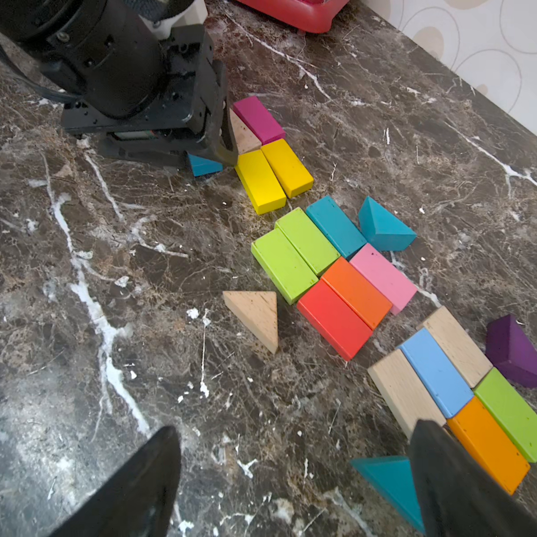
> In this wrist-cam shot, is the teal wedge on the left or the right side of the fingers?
Right
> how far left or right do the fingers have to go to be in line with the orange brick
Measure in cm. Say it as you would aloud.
Right fourteen centimetres
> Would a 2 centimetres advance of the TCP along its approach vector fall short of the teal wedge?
Yep
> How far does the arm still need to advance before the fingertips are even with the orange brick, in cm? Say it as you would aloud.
Eight centimetres
